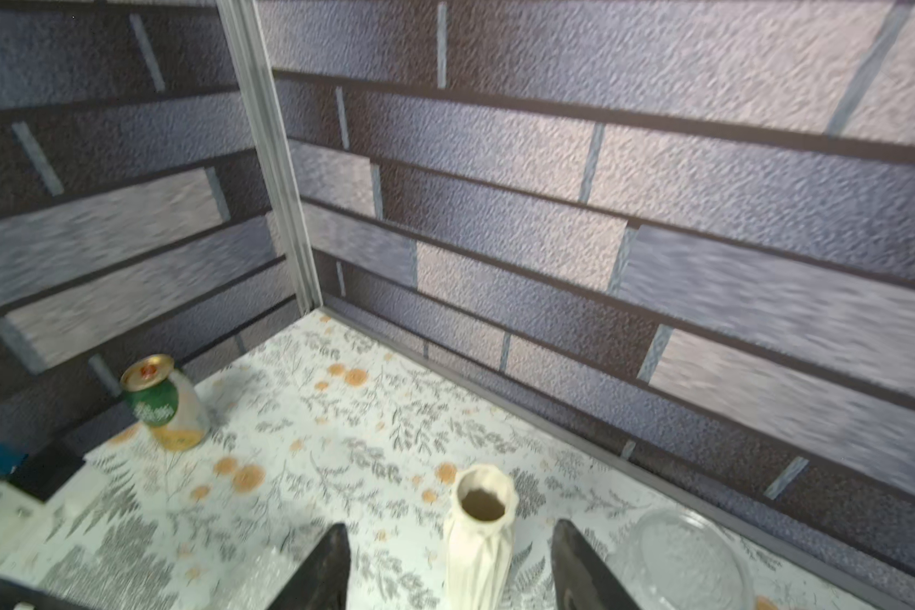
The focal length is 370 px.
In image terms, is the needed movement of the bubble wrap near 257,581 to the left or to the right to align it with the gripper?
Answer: right
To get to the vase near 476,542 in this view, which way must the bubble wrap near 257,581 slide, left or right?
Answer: right
